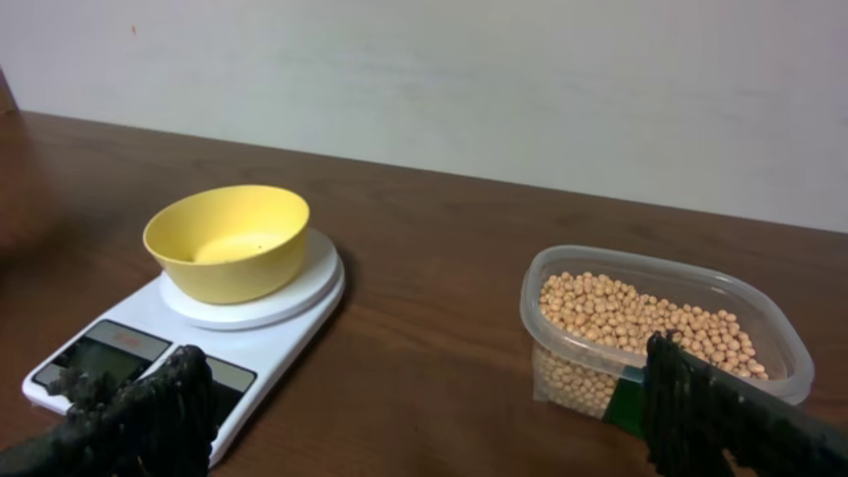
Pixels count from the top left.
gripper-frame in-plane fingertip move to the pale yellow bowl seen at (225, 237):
169 mm to the left / 83 mm down.
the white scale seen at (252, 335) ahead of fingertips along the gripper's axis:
177 mm.
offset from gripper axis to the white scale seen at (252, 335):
121 mm to the left / 121 mm down.
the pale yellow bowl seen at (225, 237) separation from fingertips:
323 mm.
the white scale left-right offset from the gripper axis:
121 mm to the left.
